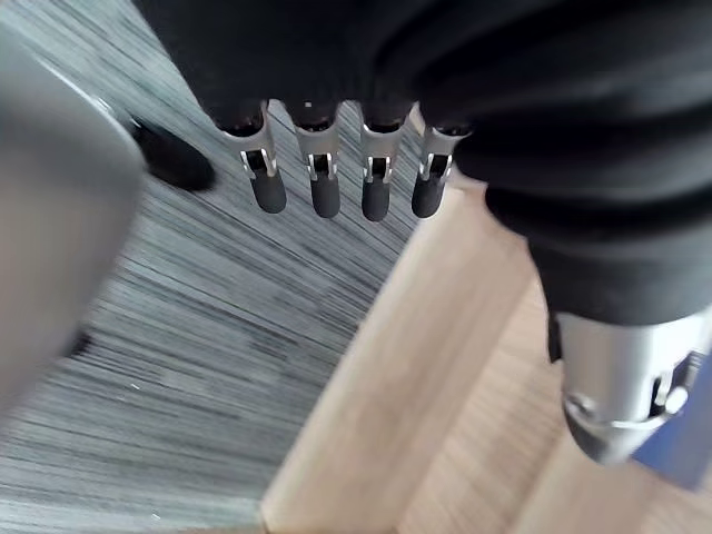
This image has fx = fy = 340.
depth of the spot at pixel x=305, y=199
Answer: 63.1 centimeters
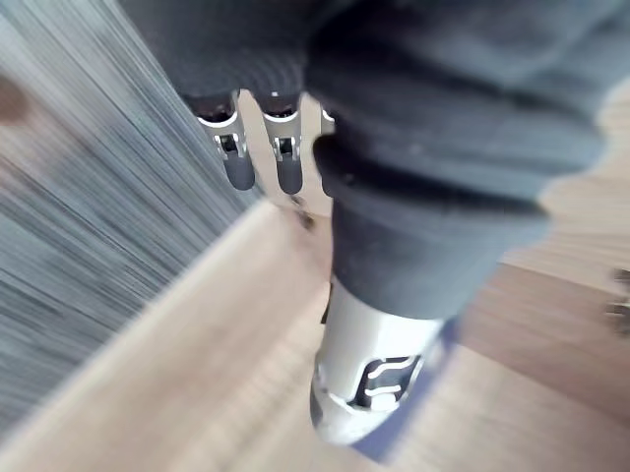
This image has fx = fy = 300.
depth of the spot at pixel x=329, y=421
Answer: 13.4 centimeters
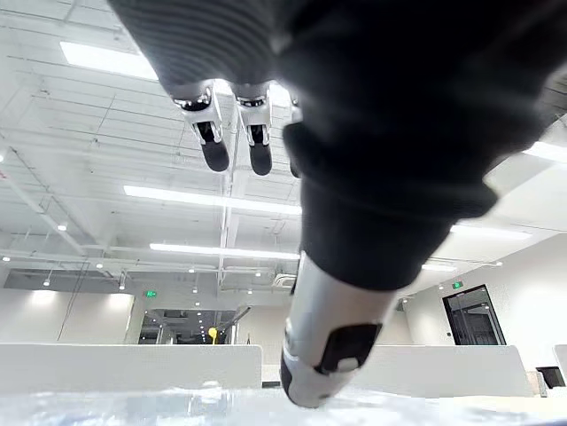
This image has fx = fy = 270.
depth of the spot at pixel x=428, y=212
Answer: 5.0 centimeters
